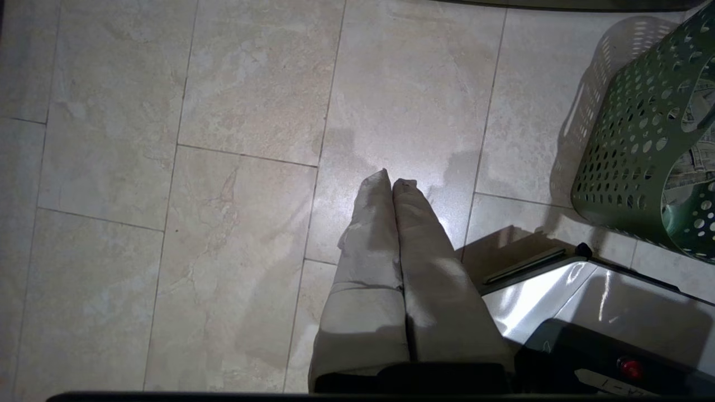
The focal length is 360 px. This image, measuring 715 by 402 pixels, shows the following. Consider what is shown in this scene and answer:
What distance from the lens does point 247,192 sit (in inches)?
33.09

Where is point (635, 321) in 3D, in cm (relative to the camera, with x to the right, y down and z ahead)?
(39.8, 16.8, 50.6)

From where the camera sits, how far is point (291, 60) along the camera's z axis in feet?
2.694

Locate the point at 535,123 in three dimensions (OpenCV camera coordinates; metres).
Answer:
(0.381, -0.167, 0.760)

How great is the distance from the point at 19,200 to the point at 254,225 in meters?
0.630

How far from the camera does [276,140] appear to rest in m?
0.829

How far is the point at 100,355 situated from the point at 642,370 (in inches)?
44.45

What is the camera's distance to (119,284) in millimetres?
892

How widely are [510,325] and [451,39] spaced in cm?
58.6

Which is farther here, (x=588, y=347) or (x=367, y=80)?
(x=367, y=80)

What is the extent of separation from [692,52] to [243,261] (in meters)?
0.862

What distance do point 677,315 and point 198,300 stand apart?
2.974ft

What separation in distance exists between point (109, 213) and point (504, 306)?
0.909 meters

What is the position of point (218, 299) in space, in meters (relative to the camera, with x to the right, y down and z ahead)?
(-0.322, 0.228, 0.856)

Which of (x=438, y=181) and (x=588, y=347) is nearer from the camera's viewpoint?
(x=588, y=347)

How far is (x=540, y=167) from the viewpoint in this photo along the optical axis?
0.760 meters

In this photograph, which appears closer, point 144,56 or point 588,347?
point 588,347

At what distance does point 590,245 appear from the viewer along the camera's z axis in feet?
2.474

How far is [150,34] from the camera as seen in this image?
0.864 metres

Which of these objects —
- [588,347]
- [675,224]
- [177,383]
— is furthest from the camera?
[177,383]

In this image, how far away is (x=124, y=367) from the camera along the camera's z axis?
0.896 metres

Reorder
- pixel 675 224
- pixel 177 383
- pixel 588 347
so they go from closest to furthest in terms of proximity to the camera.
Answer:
1. pixel 588 347
2. pixel 675 224
3. pixel 177 383

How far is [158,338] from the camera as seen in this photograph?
0.882 meters
